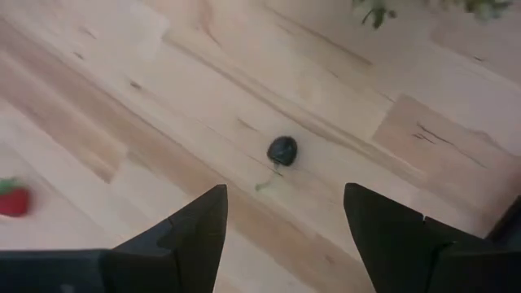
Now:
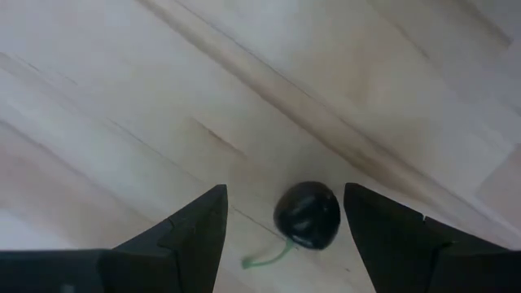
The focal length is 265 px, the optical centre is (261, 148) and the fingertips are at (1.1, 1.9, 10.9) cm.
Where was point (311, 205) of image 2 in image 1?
[283, 145]
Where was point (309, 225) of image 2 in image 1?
[282, 153]
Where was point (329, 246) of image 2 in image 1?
[293, 163]
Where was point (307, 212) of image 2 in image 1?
[281, 148]
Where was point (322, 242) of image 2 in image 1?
[289, 161]
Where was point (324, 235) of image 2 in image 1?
[290, 158]
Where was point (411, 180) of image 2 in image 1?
[339, 135]
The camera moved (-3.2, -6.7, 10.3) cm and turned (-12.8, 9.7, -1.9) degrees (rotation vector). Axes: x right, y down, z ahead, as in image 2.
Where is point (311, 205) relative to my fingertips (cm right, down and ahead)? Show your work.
Match in image 1: (283, 145)
Lens distortion: small
With the camera's turn undone = (283, 145) rotated by (12.8, -9.7, 1.9) degrees = (239, 84)
Shift in y = 84 - 205 = -121 px
Pixels from centre = 84 - 148 = -64 px
Depth = (focal length * move down - pixels from centre * move ahead) / shift = (265 * (-6.7) - (-64) * 10.3) / (-121) = (-1775.5 - (-659.2)) / (-121) = -1116.3 / (-121) = 9.2 cm
Right of the camera = (x - centre x) * depth / focal length = (311 - 261) * 9.2 / 265 = 1.7 cm
Down from the camera = (y - centre y) * depth / focal length = (205 - 148) * 9.2 / 265 = 2.0 cm
From the fingertips = (right, down, depth) - fingertips = (1.7, 2.0, 9.2) - (1.1, 1.9, 10.9) = (0.6, 0.1, -1.7) cm
Would the fingertips close on that exact spot? yes
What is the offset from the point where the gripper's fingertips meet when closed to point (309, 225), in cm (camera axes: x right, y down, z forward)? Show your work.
Match in image 1: (282, 153)
Lens distortion: small
With the camera's turn undone = (282, 153) rotated by (12.8, -9.7, 1.9) degrees = (238, 93)
Shift in y = 93 - 225 = -132 px
Pixels from centre = 93 - 148 = -55 px
Depth = (focal length * move down - pixels from centre * move ahead) / shift = (265 * (-6.7) - (-55) * 10.3) / (-132) = (-1775.5 - (-566.5)) / (-132) = -1209 / (-132) = 9.2 cm
Right of the camera = (x - centre x) * depth / focal length = (309 - 261) * 9.2 / 265 = 1.7 cm
Down from the camera = (y - centre y) * depth / focal length = (225 - 148) * 9.2 / 265 = 2.7 cm
From the fingertips = (right, down, depth) - fingertips = (1.7, 2.7, 9.2) - (1.1, 1.9, 10.9) = (0.6, 0.8, -1.7) cm
Would the fingertips close on that exact spot? yes
